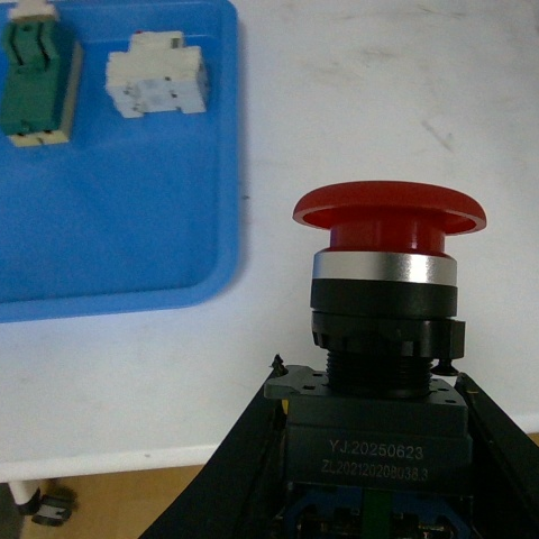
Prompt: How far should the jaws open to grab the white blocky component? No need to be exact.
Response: About 8 cm

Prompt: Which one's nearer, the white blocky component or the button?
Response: The button

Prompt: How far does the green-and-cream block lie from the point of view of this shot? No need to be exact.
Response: About 37 cm

